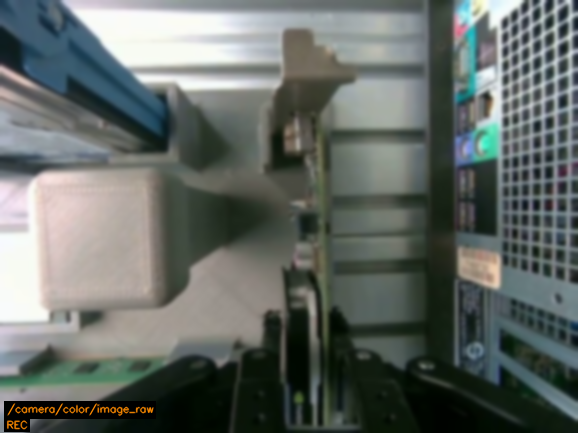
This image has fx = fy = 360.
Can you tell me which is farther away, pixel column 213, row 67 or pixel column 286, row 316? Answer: The farther one is pixel column 213, row 67.
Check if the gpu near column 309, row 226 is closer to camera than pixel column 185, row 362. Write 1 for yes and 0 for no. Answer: 0
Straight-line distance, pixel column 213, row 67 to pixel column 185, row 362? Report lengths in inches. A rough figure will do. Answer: Somewhere around 7 inches.
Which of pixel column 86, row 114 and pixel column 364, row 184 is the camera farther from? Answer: pixel column 364, row 184
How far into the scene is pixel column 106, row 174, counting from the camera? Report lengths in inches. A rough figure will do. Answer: That's 3 inches.
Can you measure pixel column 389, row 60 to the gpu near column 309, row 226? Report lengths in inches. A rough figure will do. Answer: About 5 inches, straight-line.
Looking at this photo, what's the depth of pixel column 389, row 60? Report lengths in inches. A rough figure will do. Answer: Close to 8 inches.
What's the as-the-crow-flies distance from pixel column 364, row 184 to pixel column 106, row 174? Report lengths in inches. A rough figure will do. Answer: That's roughly 7 inches.
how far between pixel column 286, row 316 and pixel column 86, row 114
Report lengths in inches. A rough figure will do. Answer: The distance is about 4 inches.
